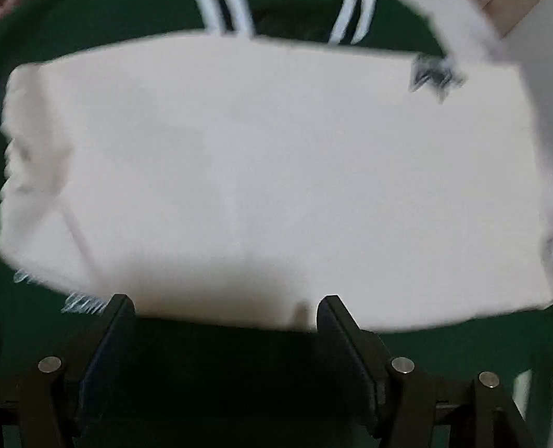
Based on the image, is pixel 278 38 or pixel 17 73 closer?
pixel 17 73

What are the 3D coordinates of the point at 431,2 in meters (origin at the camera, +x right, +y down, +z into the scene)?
(0.275, -0.357, 0.398)

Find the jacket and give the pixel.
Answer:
(227, 383)

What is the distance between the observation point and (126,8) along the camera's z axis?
0.196 m

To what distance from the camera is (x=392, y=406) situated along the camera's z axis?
7.1cm

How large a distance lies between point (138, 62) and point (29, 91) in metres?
0.078

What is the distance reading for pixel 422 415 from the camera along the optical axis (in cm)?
6.4

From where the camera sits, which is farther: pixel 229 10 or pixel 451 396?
pixel 229 10

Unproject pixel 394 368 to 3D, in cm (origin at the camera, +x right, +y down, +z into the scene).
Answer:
(3.5, 4.1, 8.1)

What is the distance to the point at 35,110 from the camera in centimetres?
15.4

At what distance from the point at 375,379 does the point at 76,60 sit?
245mm

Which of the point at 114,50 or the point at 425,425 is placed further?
the point at 114,50

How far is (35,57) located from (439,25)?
0.511 m

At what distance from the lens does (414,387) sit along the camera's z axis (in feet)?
0.243

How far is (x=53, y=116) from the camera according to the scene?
16.1cm

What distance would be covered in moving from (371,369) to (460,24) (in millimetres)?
581

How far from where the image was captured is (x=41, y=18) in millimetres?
174

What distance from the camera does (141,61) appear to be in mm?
184
